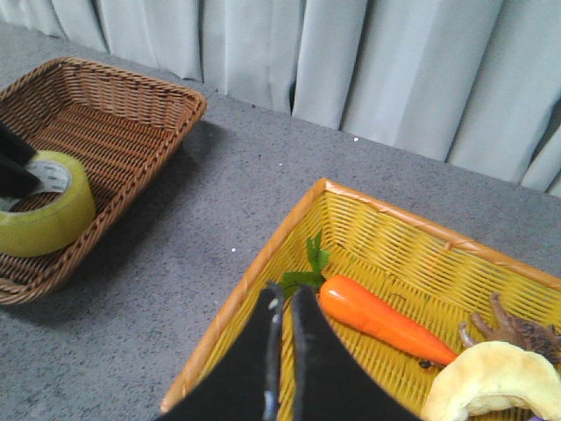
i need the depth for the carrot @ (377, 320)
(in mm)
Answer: The camera is 396 mm from the carrot @ (377, 320).
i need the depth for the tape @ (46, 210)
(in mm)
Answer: The camera is 420 mm from the tape @ (46, 210).
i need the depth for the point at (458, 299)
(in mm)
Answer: The camera is 443 mm from the point at (458, 299).
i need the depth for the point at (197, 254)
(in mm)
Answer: The camera is 475 mm from the point at (197, 254).
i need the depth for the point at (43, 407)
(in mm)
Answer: The camera is 357 mm from the point at (43, 407).
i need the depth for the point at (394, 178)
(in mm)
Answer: The camera is 589 mm from the point at (394, 178).
